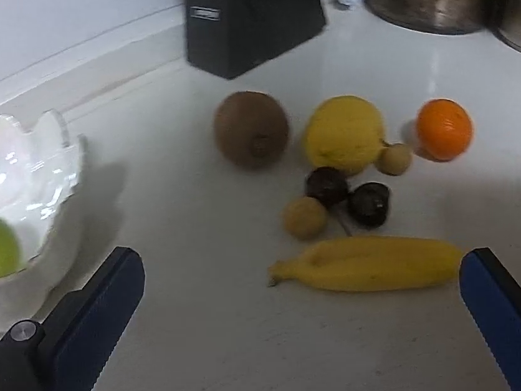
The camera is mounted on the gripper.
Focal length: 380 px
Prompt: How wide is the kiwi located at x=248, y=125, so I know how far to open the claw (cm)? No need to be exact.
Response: 5 cm.

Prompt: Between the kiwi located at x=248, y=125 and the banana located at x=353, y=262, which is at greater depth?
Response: The kiwi.

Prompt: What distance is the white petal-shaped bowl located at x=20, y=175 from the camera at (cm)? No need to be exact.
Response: 25 cm.

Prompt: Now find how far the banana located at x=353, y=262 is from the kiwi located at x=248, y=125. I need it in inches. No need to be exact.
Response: 5 in.

